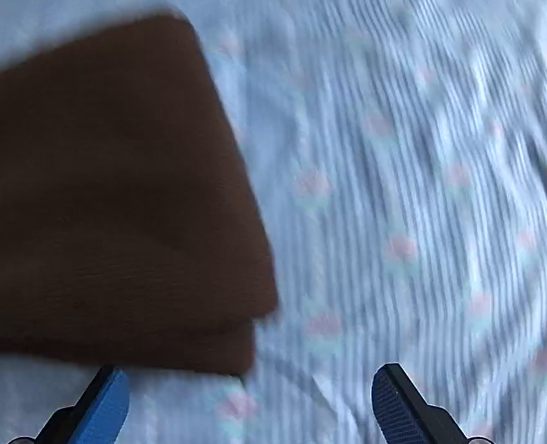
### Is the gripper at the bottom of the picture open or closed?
Open

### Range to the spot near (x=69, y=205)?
It's roughly 19.2 centimeters from the lens.

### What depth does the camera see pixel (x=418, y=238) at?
Close to 23.4 centimeters.

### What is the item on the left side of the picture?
A folded brown cloth

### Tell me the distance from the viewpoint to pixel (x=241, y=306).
Roughly 18.1 centimeters.

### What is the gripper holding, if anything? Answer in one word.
Nothing

